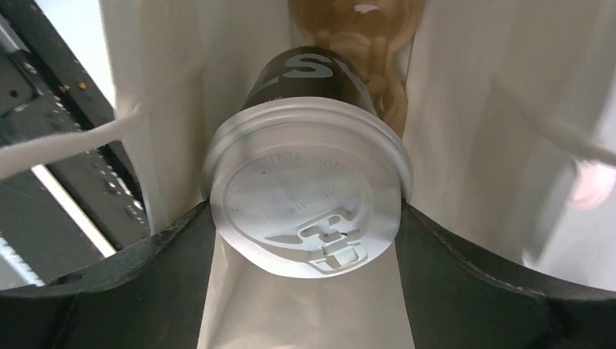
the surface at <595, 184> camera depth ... 49.0 centimetres
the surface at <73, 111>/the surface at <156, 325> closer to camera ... the surface at <156, 325>
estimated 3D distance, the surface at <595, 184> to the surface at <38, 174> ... 68.0 centimetres
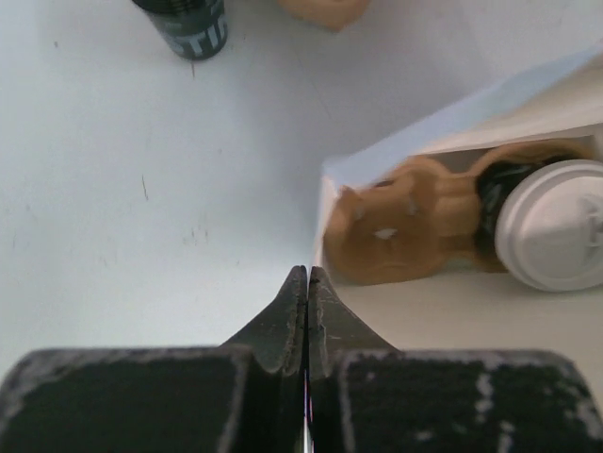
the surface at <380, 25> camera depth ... 44.9 centimetres
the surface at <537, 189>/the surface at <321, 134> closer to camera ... the surface at <537, 189>
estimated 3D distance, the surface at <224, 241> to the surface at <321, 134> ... 14.9 centimetres
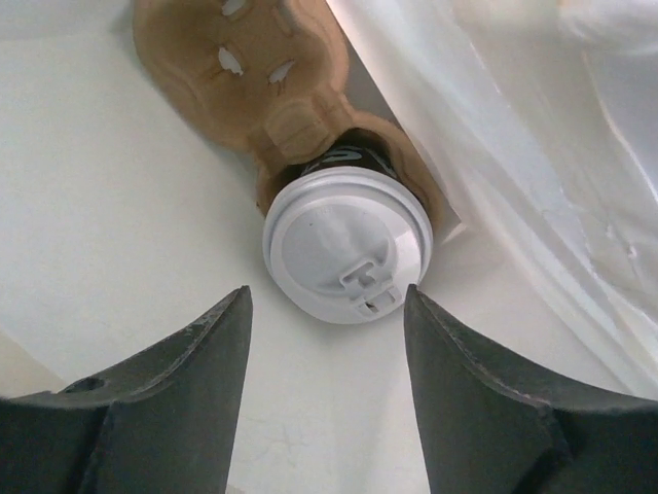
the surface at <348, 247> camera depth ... 24.2 centimetres
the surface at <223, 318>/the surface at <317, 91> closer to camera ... the surface at <223, 318>
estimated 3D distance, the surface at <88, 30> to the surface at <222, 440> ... 26.9 centimetres
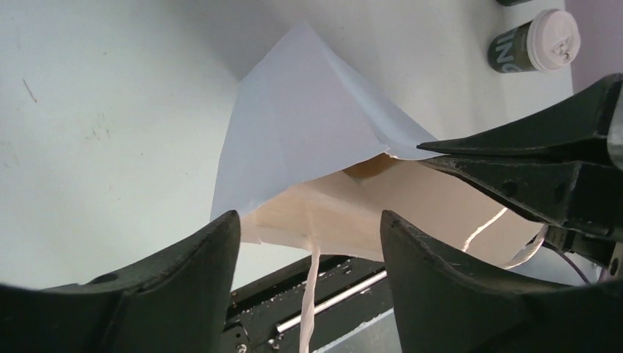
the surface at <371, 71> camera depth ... 47.2 centimetres
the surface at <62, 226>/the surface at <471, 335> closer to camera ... the surface at <471, 335>
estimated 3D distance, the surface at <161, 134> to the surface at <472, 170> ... 35.2 centimetres
